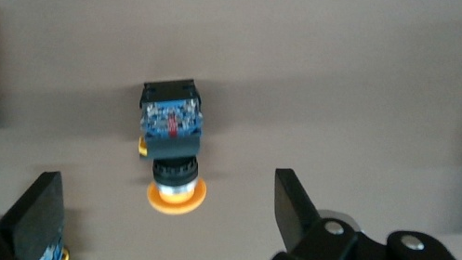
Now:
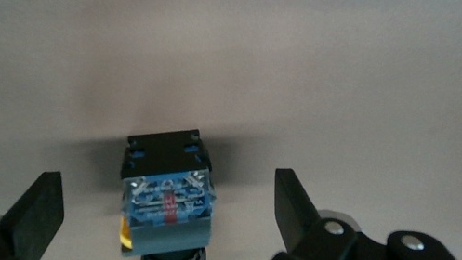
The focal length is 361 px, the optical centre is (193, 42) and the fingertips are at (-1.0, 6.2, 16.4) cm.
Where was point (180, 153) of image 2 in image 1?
[180, 91]
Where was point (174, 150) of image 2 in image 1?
[176, 89]
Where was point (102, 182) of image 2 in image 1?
[126, 115]
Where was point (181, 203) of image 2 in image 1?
[179, 123]
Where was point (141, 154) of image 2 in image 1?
[153, 92]
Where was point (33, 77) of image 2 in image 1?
[80, 40]
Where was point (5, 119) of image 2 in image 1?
[60, 69]
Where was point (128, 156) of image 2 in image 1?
[144, 93]
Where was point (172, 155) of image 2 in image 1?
[174, 92]
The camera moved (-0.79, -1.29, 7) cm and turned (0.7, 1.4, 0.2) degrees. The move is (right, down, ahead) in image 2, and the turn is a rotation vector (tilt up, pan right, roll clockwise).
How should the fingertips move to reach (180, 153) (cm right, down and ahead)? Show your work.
In image 1: (180, 91)
Lens distortion: small
Without the rotation = (180, 91) rotated by (-0.7, -1.4, -0.2) degrees = (171, 96)
Parallax in y = 96 − 153 = -57 px
Pixels from centre = 96 − 42 = 54 px
Depth = (focal length × move down − pixels from centre × move ahead) / parallax = (361 × (-1.29) − 54 × 7) / (-57) = (-465.69 − 378) / (-57) = -843.69 / (-57) = 14.8 cm
Right of the camera = (x − centre x) × depth / focal length = (180 − 193) × 14.8 / 361 = -0.5 cm
Down from the camera = (y − centre y) × depth / focal length = (153 − 42) × 14.8 / 361 = 4.6 cm
Offset = (right, down, depth) − fingertips = (-0.5, 4.6, 14.8) − (-1.0, 6.2, 16.4) = (0.5, -1.6, -1.6) cm
Between the fingers? maybe
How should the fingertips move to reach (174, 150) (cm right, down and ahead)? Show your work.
In image 1: (176, 89)
Lens distortion: small
Without the rotation = (176, 89) rotated by (-0.7, -1.4, -0.2) degrees = (167, 94)
Parallax in y = 94 − 150 = -56 px
Pixels from centre = 94 − 42 = 52 px
Depth = (focal length × move down − pixels from centre × move ahead) / parallax = (361 × (-1.29) − 52 × 7) / (-56) = (-465.69 − 364) / (-56) = -829.69 / (-56) = 14.8 cm
Right of the camera = (x − centre x) × depth / focal length = (174 − 193) × 14.8 / 361 = -0.8 cm
Down from the camera = (y − centre y) × depth / focal length = (150 − 42) × 14.8 / 361 = 4.4 cm
Offset = (right, down, depth) − fingertips = (-0.8, 4.4, 14.8) − (-1.0, 6.2, 16.4) = (0.2, -1.8, -1.6) cm
Between the fingers? no
